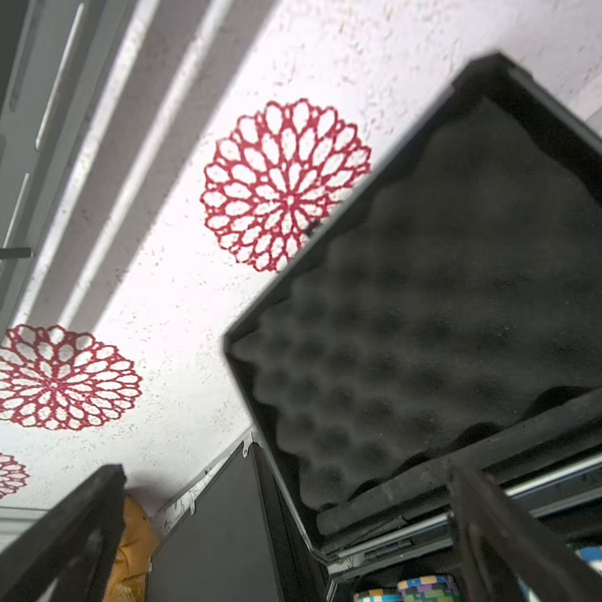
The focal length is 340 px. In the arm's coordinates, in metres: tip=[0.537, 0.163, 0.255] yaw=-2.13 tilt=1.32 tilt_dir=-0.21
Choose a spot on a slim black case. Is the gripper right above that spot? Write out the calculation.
Slim black case: pixel (211, 537)
Spot straight below the gripper: (579, 541)
Gap right in the picture ≈ -0.362 m
Gap up in the picture ≈ 0.022 m
Picture right, in the arm's axes = (cos(yaw), sin(yaw)) = (cos(-2.13), sin(-2.13)) = (-0.531, -0.848)
Picture up, in the arm's axes = (-sin(yaw), cos(yaw)) = (0.848, -0.531)
Move = gap right · picture right + gap up · picture up = -0.362 · (-0.531, -0.848) + 0.022 · (0.848, -0.531) = (0.211, 0.295) m
Target = tip + move = (0.537, 0.163) + (0.211, 0.295) = (0.748, 0.458) m
Length of the move = √(0.211² + 0.295²) = 0.363 m
Lined up (within 0.02 m)? 0.363 ≥ 0.02, so no
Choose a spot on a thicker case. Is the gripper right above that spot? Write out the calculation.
Thicker case: pixel (487, 291)
Spot straight below the gripper: (579, 541)
Gap right in the picture ≈ 0.026 m, after correcting for the viewing angle (in raw pixels, the point is left of the landing spot)
Gap up in the picture ≈ 0.124 m
Picture right, in the arm's axes = (cos(yaw), sin(yaw)) = (cos(-2.13), sin(-2.13)) = (-0.531, -0.848)
Picture up, in the arm's axes = (-sin(yaw), cos(yaw)) = (0.848, -0.531)
Move = gap right · picture right + gap up · picture up = 0.026 · (-0.531, -0.848) + 0.124 · (0.848, -0.531) = (0.091, -0.088) m
Target = tip + move = (0.537, 0.163) + (0.091, -0.088) = (0.628, 0.075) m
Length of the move = √(0.091² + (-0.088)²) = 0.127 m
Lined up (within 0.02 m)? 0.127 ≥ 0.02, so no
